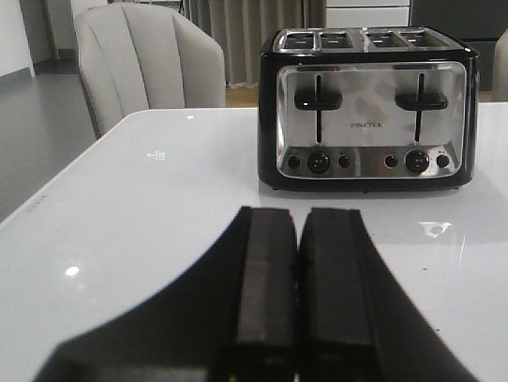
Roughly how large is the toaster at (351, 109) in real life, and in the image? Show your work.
Actual span: about 24.7 cm
Edges: (259, 109), (475, 109)
Span in the image = 475 - 259 = 216 px
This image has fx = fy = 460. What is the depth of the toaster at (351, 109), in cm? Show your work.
Depth = focal length * actual span / span in the image = 460 * 24.7 / 216 = 52.6 cm
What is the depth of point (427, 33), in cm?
63.9
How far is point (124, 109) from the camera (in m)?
1.477
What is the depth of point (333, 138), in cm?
54.1
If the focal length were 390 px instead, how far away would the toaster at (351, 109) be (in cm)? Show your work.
Depth = focal length * actual span / span in the image = 390 * 24.7 / 216 = 44.6 cm
